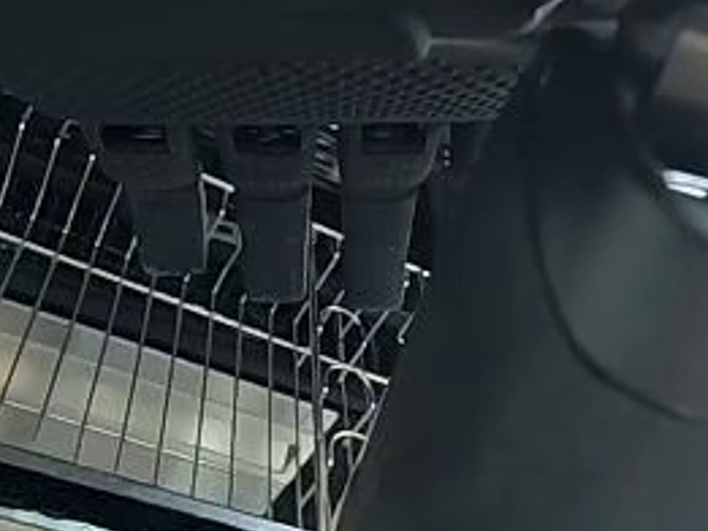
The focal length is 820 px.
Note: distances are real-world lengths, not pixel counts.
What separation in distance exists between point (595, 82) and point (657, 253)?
13 mm

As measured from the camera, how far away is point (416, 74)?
75mm

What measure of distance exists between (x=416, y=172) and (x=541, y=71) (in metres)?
0.061

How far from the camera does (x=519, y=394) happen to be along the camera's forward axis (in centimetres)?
6.4

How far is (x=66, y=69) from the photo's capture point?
2.93 inches

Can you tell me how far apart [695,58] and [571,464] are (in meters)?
0.031

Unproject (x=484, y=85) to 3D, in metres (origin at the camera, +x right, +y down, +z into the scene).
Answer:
(0.012, -0.017, 0.075)

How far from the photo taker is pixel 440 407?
71 mm

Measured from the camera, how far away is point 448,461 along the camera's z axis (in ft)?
0.233

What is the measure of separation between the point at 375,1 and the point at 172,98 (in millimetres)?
27

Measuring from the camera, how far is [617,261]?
0.056 metres

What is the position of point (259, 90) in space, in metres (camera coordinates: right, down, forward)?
(-0.009, -0.017, 0.078)

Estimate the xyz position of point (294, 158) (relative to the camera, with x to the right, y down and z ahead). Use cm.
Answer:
(-1.0, -1.7, 13.0)

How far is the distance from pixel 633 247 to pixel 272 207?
0.325ft

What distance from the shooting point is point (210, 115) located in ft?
0.276

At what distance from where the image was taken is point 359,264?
0.485 ft

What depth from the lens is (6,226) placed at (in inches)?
21.84
